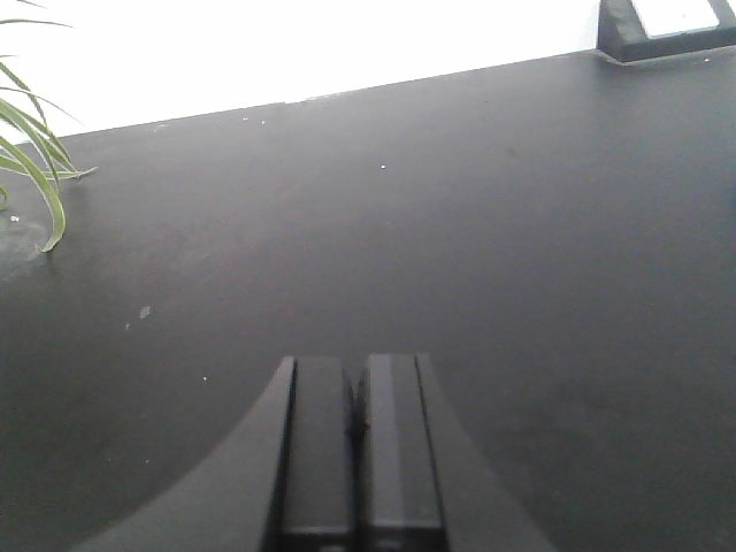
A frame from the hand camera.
From this vantage point, how far off is the spot at (x=119, y=235)? No need to be exact.
approx. 55 centimetres
For this image, determine the depth of the spot at (x=634, y=41). No need to be exact.
approx. 70 centimetres
Depth estimate for the spot at (x=574, y=93), please. No need to be exact.
approx. 65 centimetres
